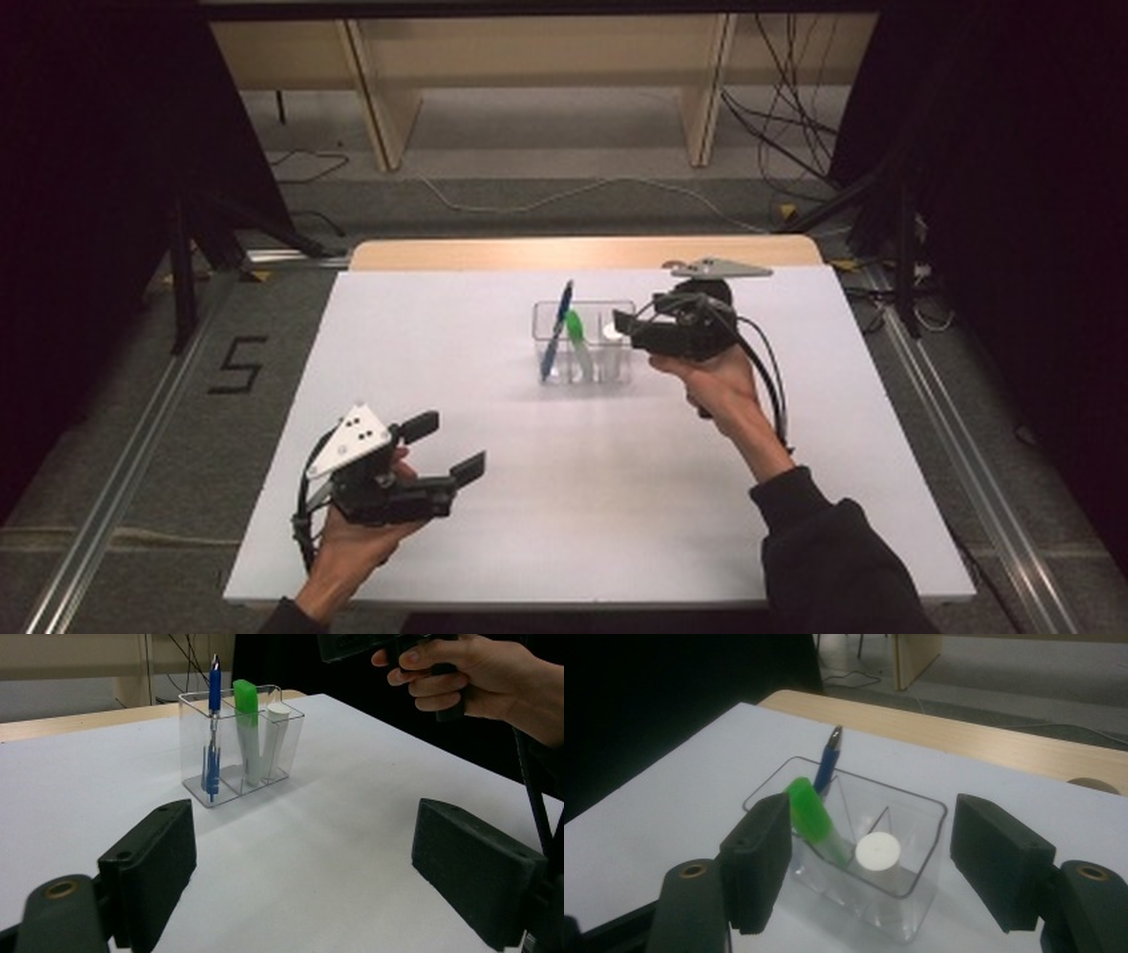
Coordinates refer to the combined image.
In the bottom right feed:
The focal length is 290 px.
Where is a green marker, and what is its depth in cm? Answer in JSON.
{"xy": [810, 813], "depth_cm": 18.1}
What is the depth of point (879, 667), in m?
2.026
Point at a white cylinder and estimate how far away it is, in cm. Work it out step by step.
Pixel: (878, 851)
Edge pixels: (877, 832), (877, 885)
Size in pixels = 885 − 832 = 53 px
Actual size ≈ 3.1 cm
Distance = focal length × actual size ÷ size in pixels = 290 × 3.1 ÷ 53 = 17.0 cm
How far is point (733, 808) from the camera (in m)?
0.352
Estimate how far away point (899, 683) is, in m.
1.725
